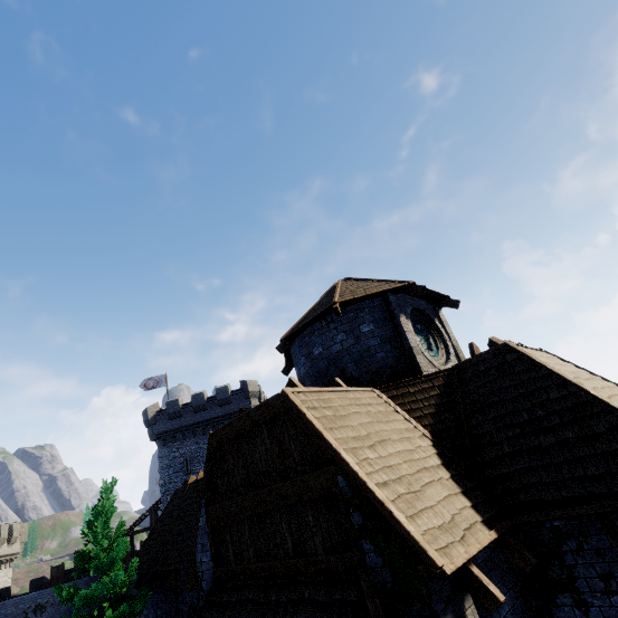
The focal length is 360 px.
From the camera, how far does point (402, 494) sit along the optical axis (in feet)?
18.6

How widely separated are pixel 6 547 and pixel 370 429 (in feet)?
159

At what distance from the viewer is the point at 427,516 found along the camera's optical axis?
5.41 m

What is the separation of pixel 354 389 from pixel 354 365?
1.66 meters

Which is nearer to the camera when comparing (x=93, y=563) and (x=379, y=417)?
(x=379, y=417)

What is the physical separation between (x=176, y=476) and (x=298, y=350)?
28.0 m

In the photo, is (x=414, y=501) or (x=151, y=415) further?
(x=151, y=415)

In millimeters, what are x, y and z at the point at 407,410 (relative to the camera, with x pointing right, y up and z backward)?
(2346, -2510, -8655)

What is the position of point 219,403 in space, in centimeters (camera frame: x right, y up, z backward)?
(-886, -965, -3463)

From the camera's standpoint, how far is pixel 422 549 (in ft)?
15.4

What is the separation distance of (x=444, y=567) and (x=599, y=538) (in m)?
3.21

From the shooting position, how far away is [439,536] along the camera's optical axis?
5.10 m

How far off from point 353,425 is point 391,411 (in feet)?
5.77

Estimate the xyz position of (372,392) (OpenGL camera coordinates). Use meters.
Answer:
(1.57, -2.16, -8.96)

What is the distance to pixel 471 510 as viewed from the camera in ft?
20.0

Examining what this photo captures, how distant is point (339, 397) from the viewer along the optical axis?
26.0 ft

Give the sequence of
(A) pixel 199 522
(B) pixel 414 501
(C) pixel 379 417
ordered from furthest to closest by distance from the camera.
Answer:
(A) pixel 199 522 → (C) pixel 379 417 → (B) pixel 414 501

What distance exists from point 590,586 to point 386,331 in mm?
6356

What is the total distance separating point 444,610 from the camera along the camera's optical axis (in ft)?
15.1

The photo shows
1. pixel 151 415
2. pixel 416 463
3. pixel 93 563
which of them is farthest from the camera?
pixel 151 415

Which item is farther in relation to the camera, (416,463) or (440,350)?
(440,350)

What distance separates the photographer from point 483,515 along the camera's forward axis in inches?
238

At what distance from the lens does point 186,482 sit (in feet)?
61.3
